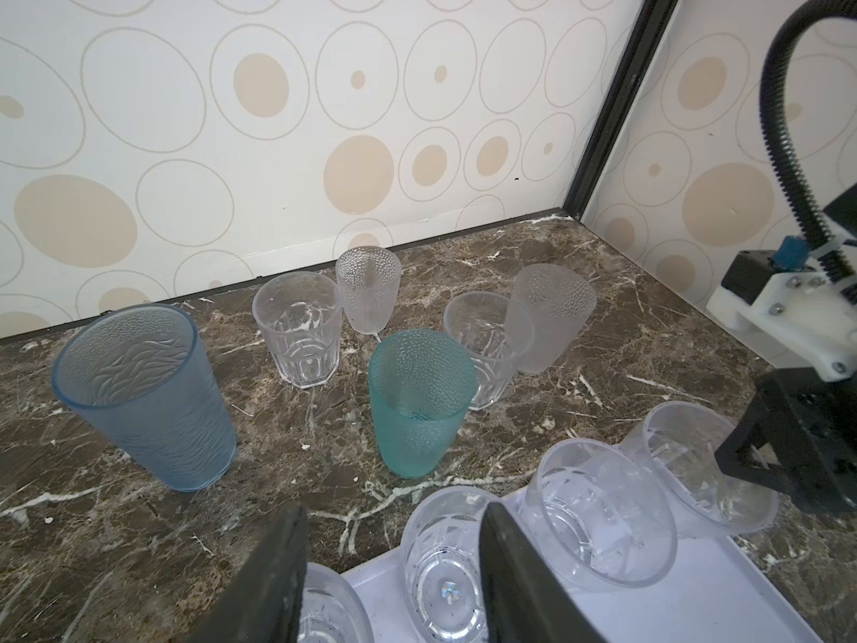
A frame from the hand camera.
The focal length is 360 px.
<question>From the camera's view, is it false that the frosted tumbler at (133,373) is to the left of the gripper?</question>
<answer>No</answer>
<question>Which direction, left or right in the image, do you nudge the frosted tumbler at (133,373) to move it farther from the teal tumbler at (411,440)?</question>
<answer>Left</answer>
